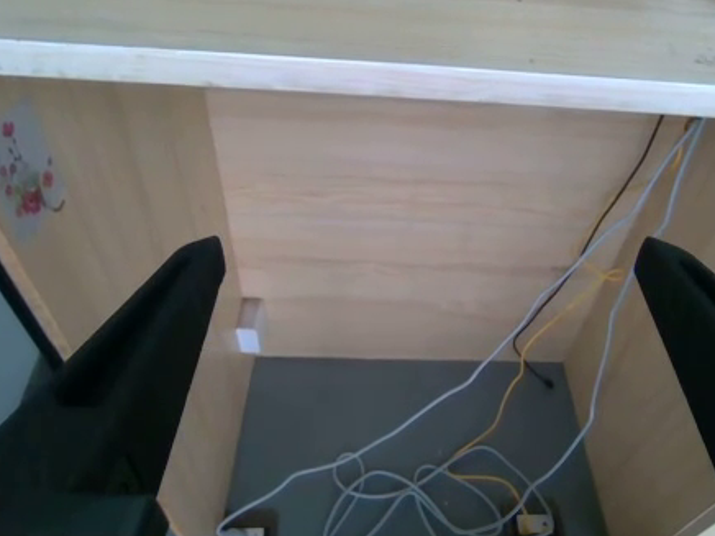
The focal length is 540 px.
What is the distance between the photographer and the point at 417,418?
113.9cm

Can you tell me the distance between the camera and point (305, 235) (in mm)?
960

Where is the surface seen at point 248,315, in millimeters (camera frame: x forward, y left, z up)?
(1044, 210, -95)

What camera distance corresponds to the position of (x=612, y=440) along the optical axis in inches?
39.57

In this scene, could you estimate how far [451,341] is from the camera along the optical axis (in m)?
1.193

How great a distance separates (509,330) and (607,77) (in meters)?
0.948

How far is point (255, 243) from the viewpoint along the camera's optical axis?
3.184 feet

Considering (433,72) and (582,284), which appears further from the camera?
(582,284)

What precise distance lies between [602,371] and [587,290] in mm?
164

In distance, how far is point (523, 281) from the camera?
1.049m

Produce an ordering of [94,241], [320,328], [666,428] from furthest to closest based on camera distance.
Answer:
1. [320,328]
2. [666,428]
3. [94,241]

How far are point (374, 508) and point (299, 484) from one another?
0.510 ft

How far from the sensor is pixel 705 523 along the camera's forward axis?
0.741 m

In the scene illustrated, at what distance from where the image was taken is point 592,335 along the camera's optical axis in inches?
43.00

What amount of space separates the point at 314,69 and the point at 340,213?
0.659 meters

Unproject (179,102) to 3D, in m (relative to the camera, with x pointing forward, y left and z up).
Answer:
(0.679, 0.219, 0.202)

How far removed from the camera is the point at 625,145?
0.822m

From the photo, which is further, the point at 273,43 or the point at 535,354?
the point at 535,354

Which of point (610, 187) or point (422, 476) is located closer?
point (610, 187)

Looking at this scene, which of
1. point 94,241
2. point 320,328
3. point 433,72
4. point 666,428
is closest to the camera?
point 433,72

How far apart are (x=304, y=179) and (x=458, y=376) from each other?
0.595 m

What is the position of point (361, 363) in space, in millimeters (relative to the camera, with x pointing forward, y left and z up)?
(1219, -6, -220)

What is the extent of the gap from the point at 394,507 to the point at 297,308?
43.4 cm
